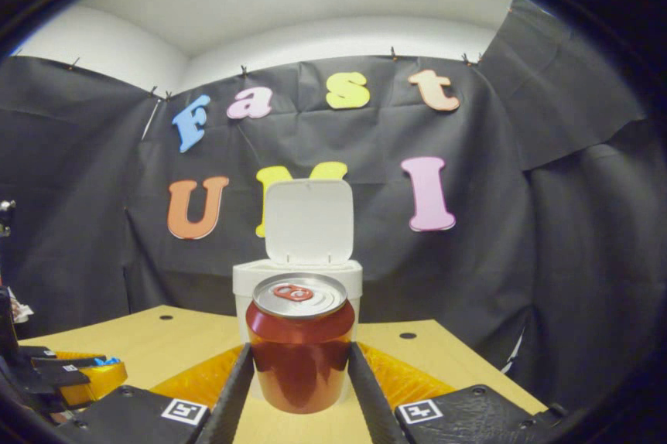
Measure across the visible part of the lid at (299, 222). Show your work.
Actual size ≈ 19.5 cm
Edge pixels: (265, 222), (353, 222)
Size in pixels = 353 − 265 = 88 px
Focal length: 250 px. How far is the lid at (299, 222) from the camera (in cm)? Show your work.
Distance = focal length × actual size ÷ size in pixels = 250 × 19.5 ÷ 88 = 55.4 cm
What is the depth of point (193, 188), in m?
1.031
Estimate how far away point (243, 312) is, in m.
0.363
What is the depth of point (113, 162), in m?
0.941
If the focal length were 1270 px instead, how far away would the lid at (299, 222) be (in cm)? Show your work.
Distance = focal length × actual size ÷ size in pixels = 1270 × 19.5 ÷ 88 = 281.4 cm
